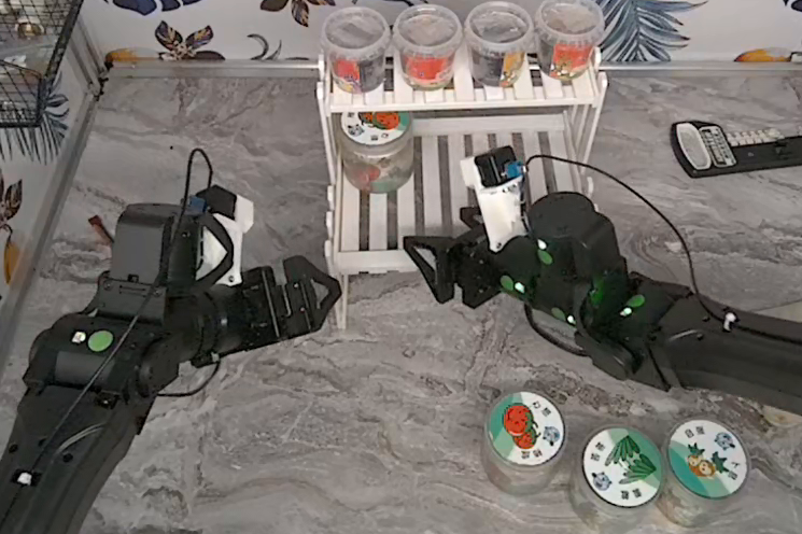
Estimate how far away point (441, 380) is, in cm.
93.0
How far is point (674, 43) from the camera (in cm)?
125.4
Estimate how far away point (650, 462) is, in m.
0.78
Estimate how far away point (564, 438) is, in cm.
80.1
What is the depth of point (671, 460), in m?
0.79
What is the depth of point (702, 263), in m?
1.03
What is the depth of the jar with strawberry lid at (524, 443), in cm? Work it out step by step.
Real span ≈ 8.1 cm
Edges: (483, 443), (565, 443)
Span in the image = 565 − 483 = 82 px
Focal length ≈ 800 px
Distance = focal length × real span / span in the image = 800 × 8.1 / 82 = 79.0 cm
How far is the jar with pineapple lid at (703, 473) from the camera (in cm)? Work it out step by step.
Real span ≈ 7.5 cm
Edges: (665, 465), (741, 481)
Span in the image = √((741 − 665)² + (481 − 465)²) = 78 px
Distance = focal length × real span / span in the image = 800 × 7.5 / 78 = 76.9 cm
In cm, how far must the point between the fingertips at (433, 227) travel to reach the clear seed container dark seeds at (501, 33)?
21.2
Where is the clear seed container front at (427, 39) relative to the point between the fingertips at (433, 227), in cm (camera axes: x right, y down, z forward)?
-0.5, -19.0, -4.6
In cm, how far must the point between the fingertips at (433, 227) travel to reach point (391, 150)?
10.1
